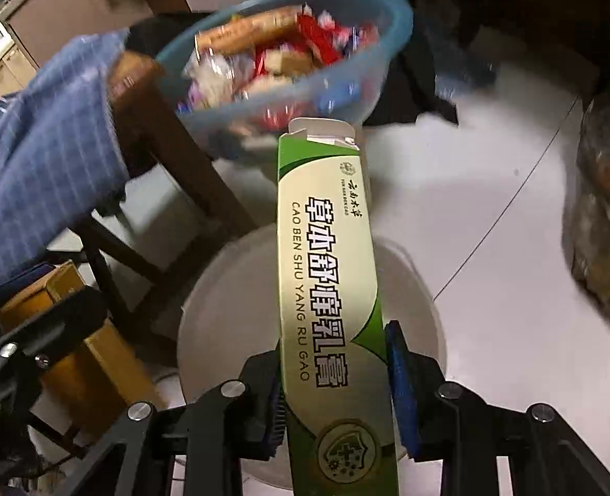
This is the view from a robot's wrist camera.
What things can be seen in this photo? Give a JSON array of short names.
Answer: ["green and cream carton", "black gripper jaws", "blue basin of wrapped items", "blue checked cloth", "brown wooden furniture", "round pale object", "yellow-brown box", "pale tiled floor"]
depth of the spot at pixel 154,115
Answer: 20.7 centimetres
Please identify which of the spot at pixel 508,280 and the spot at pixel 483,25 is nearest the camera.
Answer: The spot at pixel 508,280
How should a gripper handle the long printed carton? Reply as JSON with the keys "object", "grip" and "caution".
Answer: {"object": "long printed carton", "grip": "hold it gently by its two long sides", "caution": "avoid squeezing hard, as thin card can crush"}
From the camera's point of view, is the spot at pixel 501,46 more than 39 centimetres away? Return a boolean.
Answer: True
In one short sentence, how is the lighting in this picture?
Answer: The lighting is fairly dim, with darker areas near the top and left.
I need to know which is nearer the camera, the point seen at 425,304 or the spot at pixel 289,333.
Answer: The spot at pixel 289,333
